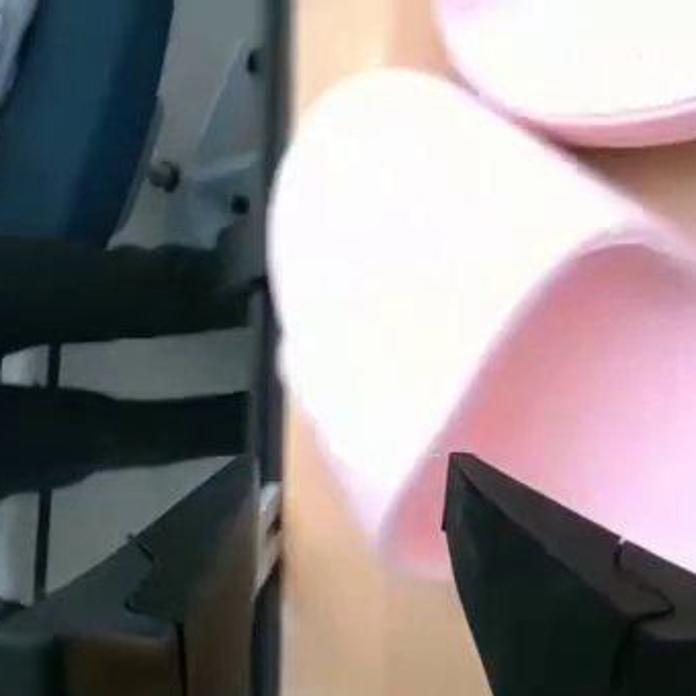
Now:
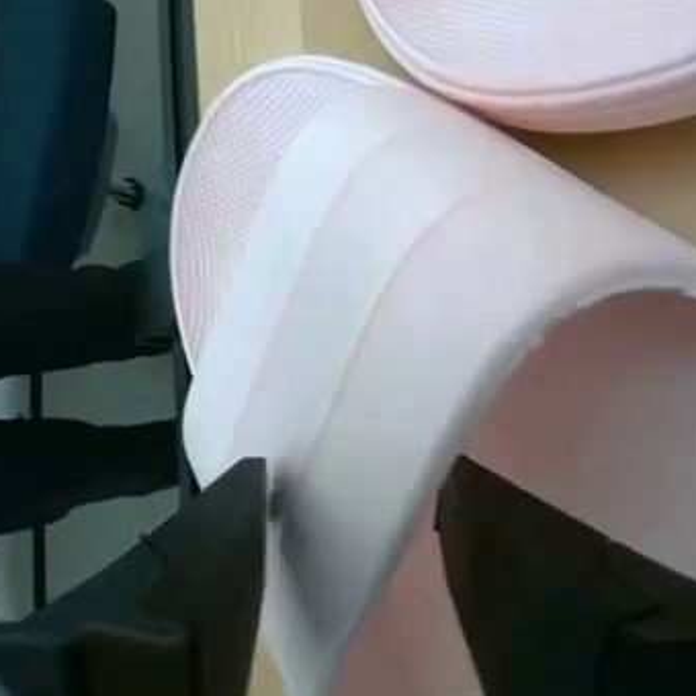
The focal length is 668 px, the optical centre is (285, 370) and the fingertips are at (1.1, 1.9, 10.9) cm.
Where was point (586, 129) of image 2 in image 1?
[614, 145]
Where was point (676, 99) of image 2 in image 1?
[685, 124]
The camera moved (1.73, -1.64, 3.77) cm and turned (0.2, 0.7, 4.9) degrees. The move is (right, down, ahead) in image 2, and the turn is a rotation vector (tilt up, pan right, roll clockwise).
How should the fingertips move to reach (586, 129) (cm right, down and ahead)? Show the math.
In image 1: (614, 145)
Lens distortion: small, but the shift is too small to rely on once the turn is undone
Depth ≈ 11.1 cm
Right of the camera = (x - centre x) * depth / focal length = (586 - 285) * 11.1 / 668 = 5.0 cm
Down from the camera = (y - centre y) * depth / focal length = (129 - 370) * 11.1 / 668 = -4.0 cm
Offset = (right, down, depth) - fingertips = (5.0, -4.0, 11.1) - (1.1, 1.9, 10.9) = (3.9, -5.9, 0.2) cm
Between the fingers? no
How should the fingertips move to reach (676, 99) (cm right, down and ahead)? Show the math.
In image 1: (685, 124)
Lens distortion: small, but the shift is too small to rely on once the turn is undone
Depth ≈ 10.1 cm
Right of the camera = (x - centre x) * depth / focal length = (676 - 285) * 10.1 / 668 = 5.9 cm
Down from the camera = (y - centre y) * depth / focal length = (99 - 370) * 10.1 / 668 = -4.1 cm
Offset = (right, down, depth) - fingertips = (5.9, -4.1, 10.1) - (1.1, 1.9, 10.9) = (4.8, -6.0, -0.8) cm
Between the fingers? no
